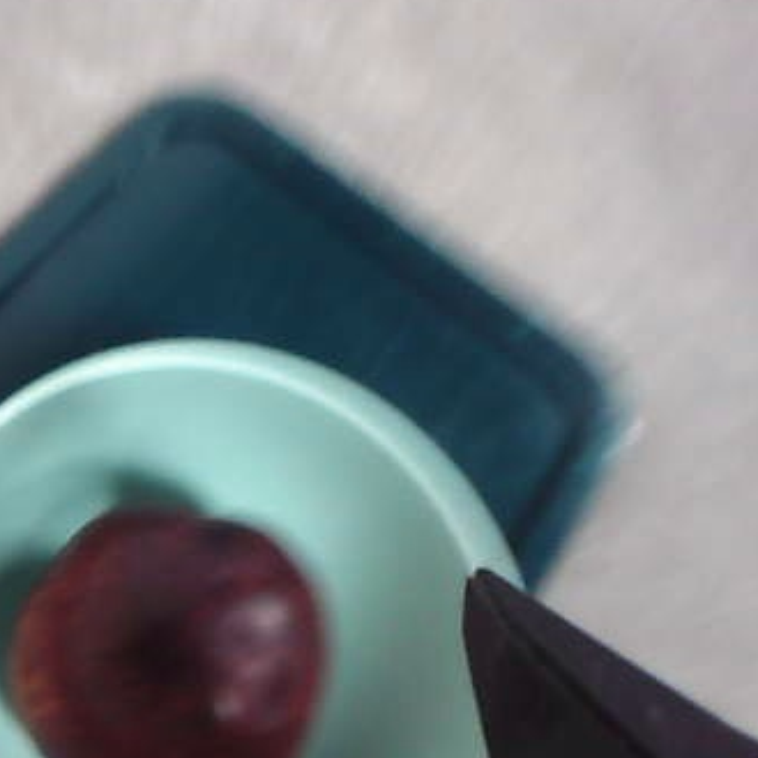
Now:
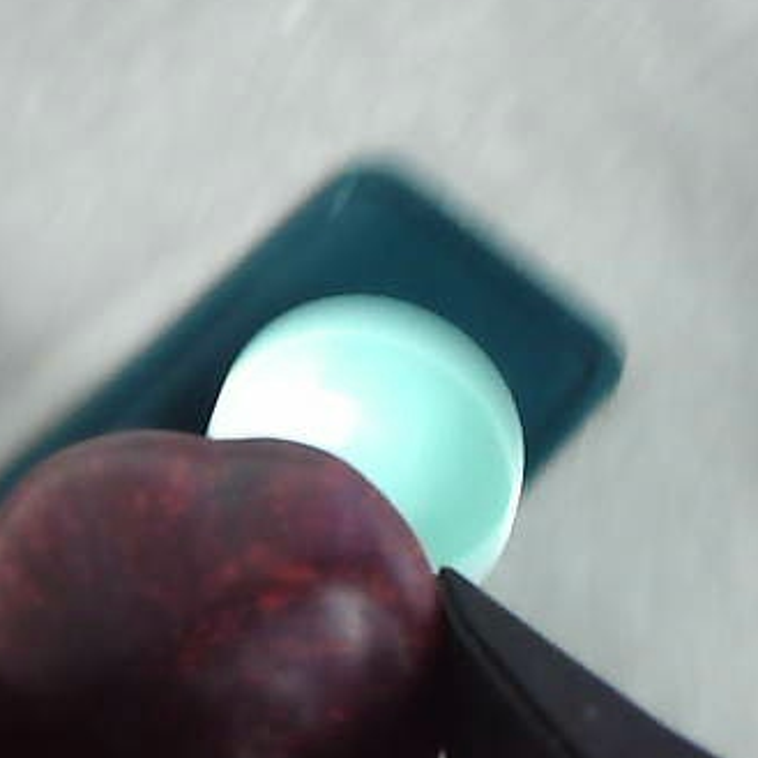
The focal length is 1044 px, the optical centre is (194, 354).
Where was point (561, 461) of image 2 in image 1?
[544, 584]
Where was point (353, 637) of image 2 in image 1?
moved
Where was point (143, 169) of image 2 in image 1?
out of view
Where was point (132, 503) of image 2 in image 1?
moved
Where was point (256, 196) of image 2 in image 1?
out of view
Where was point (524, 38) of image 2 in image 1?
out of view
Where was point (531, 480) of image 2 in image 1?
hidden
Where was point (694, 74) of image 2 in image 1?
out of view
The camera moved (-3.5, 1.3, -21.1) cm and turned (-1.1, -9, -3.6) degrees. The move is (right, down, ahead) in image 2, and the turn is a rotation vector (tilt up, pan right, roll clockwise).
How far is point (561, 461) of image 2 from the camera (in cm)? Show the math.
In image 1: (544, 584)
Lens distortion: small
Corrected for the turn = (544, 584) rotated by (1.1, 9, 3.6) degrees = (720, 606)
Shift in x = 720 - 561 = 159 px
Pixels from centre = 720 - 194 = 526 px
Depth = (focal length × move right - pixels from centre × move ahead) / shift = (1044 × (-3.5) - 526 × (-21.1)) / 159 = (-3654 - (-11098.6)) / 159 = 7444.6 / 159 = 46.8 cm
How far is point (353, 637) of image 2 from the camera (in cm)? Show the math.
In image 1: it moved, so can't triangulate
Depth ≈ 9.8 cm
